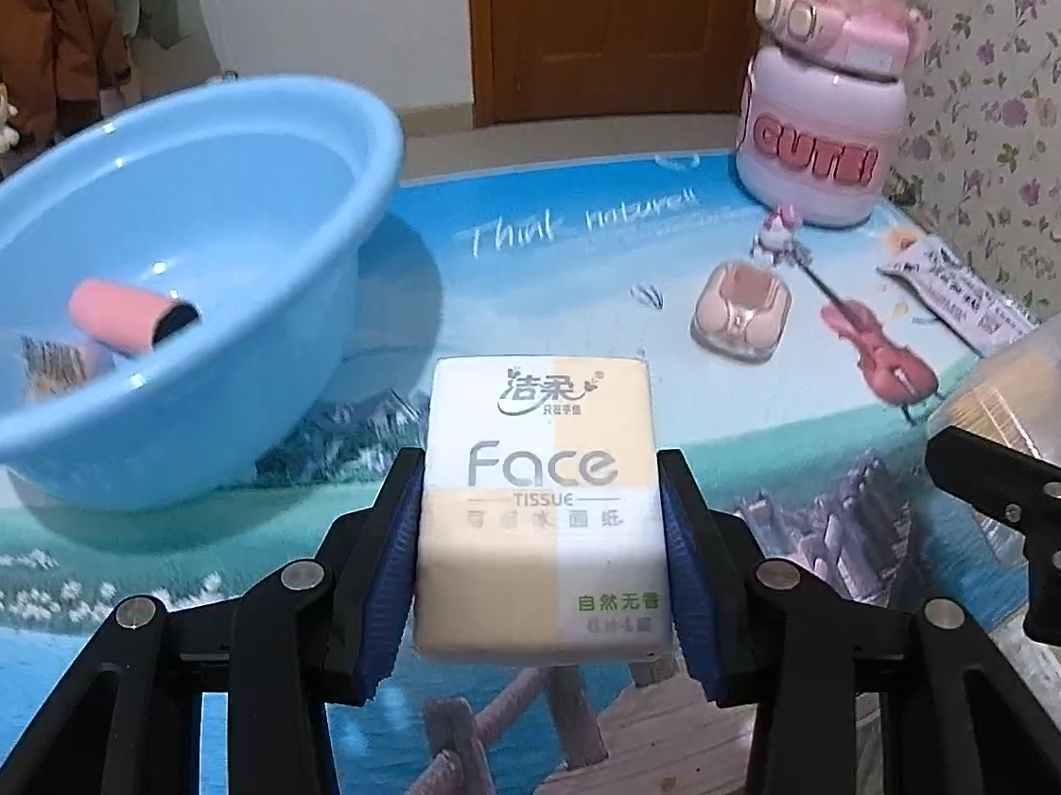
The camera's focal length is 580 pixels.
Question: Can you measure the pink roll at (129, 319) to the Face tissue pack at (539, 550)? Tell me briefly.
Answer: It comes to 241mm.

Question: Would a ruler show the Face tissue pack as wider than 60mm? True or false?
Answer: False.

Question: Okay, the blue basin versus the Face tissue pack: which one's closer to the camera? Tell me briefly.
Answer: It looks like the Face tissue pack is nearer.

